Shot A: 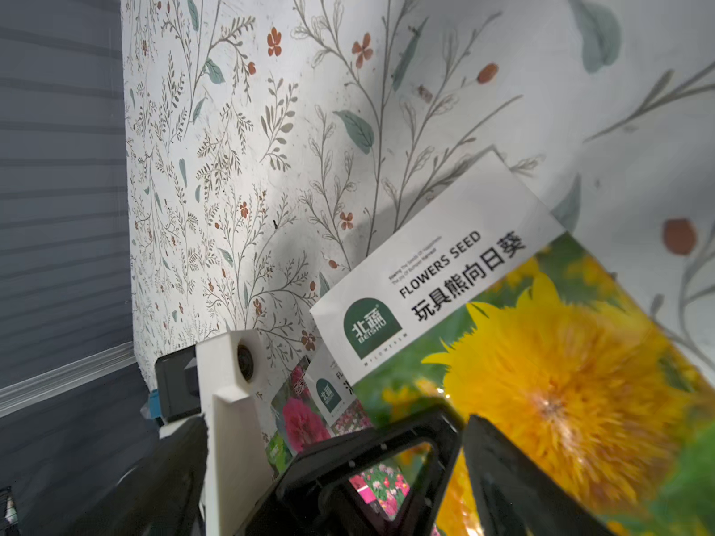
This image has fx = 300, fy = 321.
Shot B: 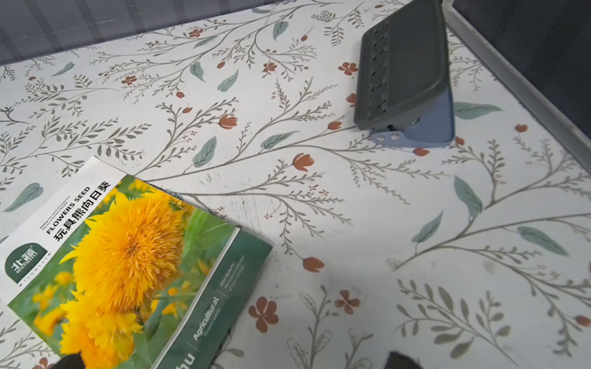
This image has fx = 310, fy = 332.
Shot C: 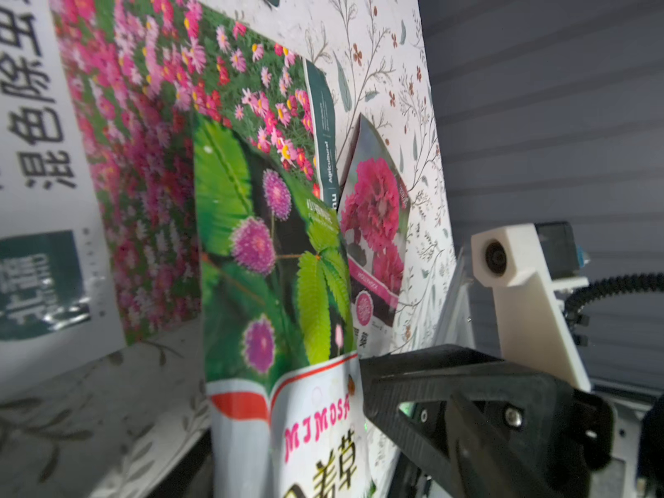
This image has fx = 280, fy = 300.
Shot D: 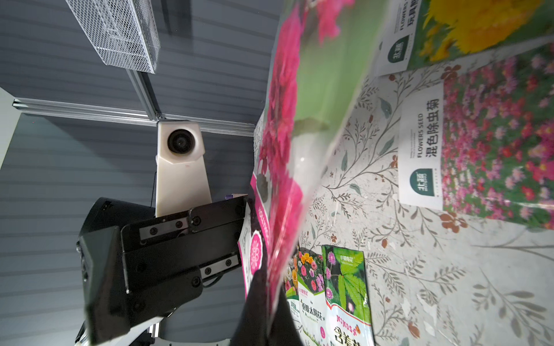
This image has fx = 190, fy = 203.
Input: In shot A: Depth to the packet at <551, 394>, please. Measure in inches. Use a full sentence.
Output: Along the camera's viewing axis, the packet at <551, 394> is 5.0 inches out.
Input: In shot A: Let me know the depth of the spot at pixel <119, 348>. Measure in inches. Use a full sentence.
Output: The picture puts the spot at pixel <119, 348> at a depth of 32.3 inches.
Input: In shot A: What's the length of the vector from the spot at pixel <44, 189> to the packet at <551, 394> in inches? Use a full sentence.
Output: The Euclidean distance from the spot at pixel <44, 189> to the packet at <551, 394> measures 27.8 inches.
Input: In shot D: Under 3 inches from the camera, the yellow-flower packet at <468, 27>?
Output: Nope.
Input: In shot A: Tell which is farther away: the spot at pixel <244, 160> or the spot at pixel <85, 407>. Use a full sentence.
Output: Depth comparison of the spot at pixel <244, 160> and the spot at pixel <85, 407>: the farther is the spot at pixel <85, 407>.
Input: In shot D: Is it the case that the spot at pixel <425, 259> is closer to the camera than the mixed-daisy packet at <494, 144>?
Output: Nope.
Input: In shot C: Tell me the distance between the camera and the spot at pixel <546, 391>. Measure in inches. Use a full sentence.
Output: The z-distance from the camera to the spot at pixel <546, 391> is 4.6 inches.
